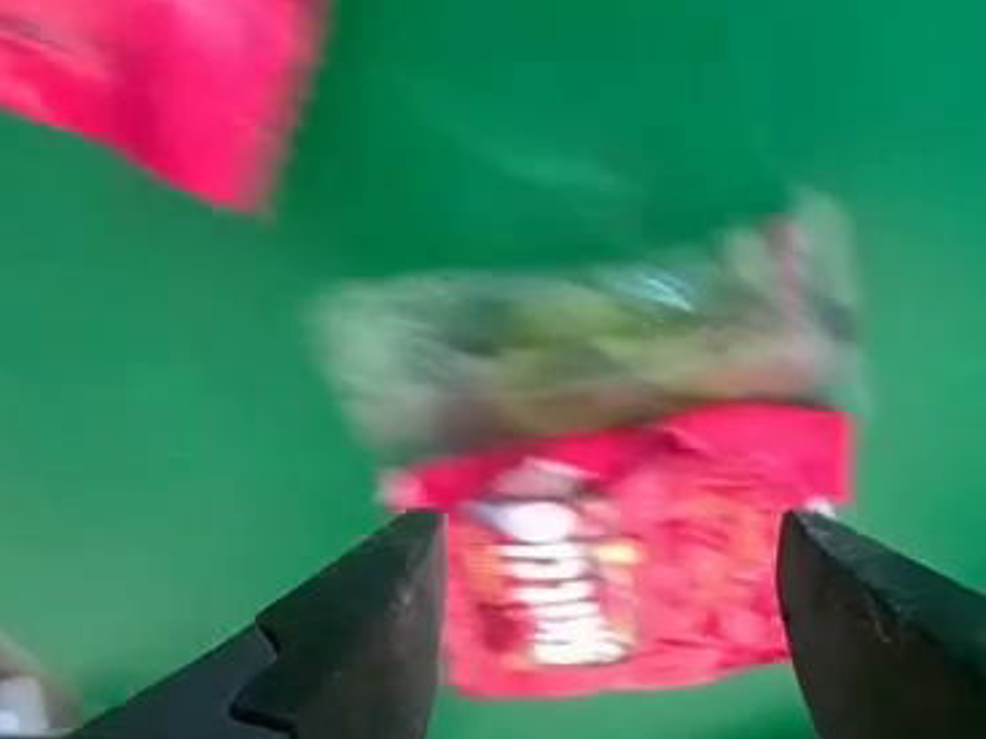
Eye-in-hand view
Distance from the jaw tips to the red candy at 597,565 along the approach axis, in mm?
38 millimetres.
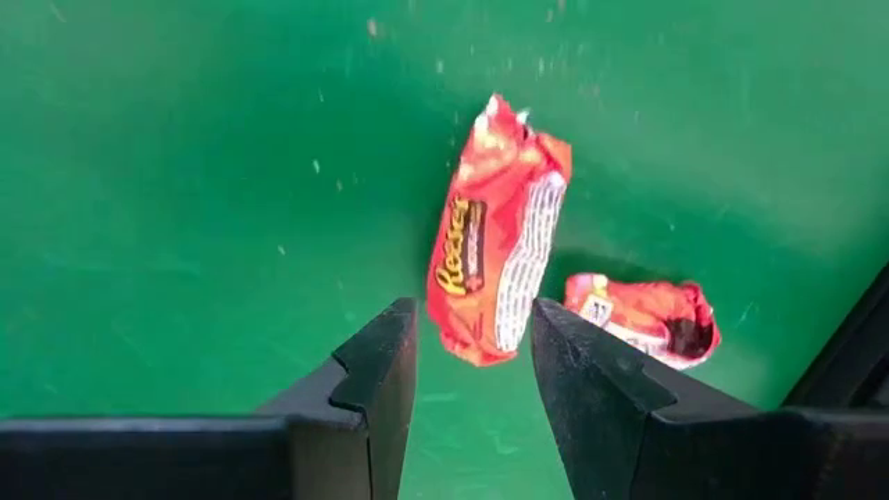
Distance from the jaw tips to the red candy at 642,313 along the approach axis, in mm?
38 millimetres.
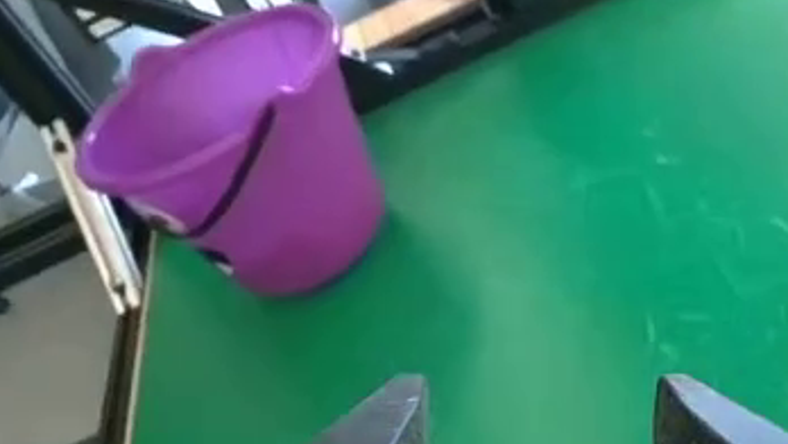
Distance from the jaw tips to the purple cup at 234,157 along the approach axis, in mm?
274 millimetres.
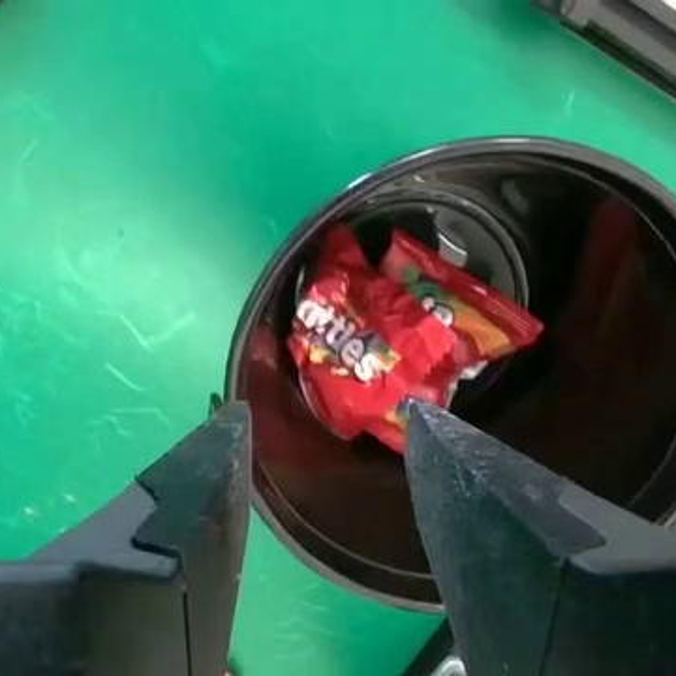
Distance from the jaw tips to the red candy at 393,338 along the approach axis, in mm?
125 millimetres.
